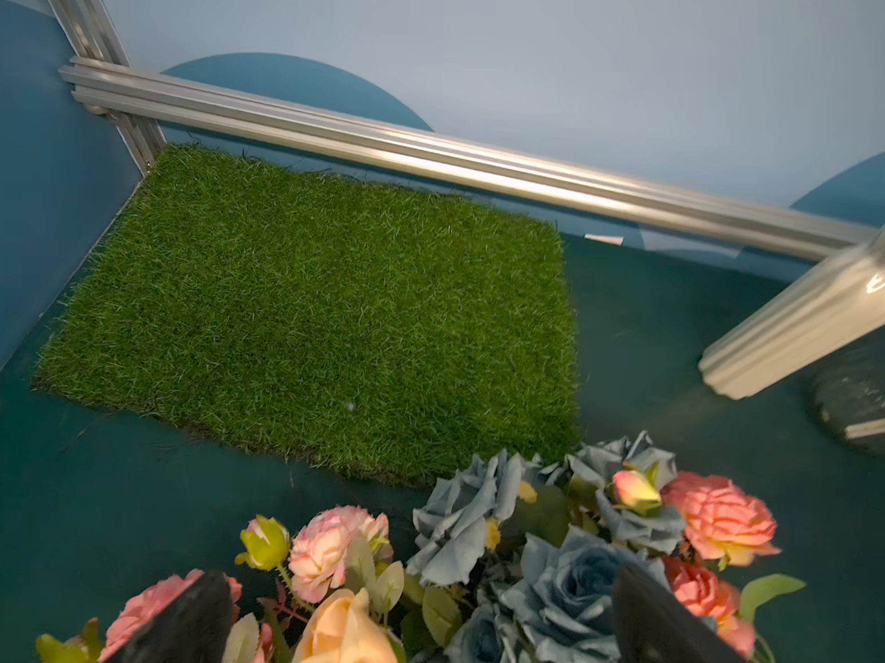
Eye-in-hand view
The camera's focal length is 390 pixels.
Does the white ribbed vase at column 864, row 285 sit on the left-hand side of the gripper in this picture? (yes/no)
No
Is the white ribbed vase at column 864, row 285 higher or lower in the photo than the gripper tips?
Higher
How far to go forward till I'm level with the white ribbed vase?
About 0.198 m
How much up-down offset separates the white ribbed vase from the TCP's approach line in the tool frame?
0.008 m up
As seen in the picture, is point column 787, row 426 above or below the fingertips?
Above
